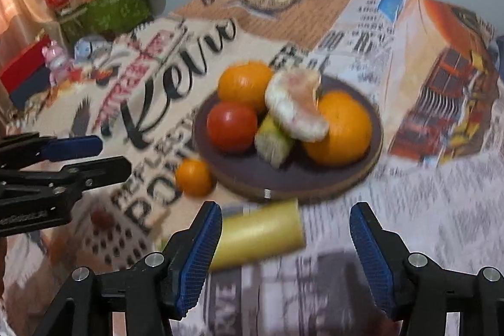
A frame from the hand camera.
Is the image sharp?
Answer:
Not very, it's somewhat soft
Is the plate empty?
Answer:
No, it holds several items
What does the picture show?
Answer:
Robot grippers reach toward a table with a printed cloth, where a dark round plate holds orange fruit, a red tomato and other pieces, with a yellow-green cylindrical object and a small orange fruit nearby.
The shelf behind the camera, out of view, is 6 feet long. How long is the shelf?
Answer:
6 feet
Report the depth value at the object at pixel 464,203.
Answer:
7.9 in
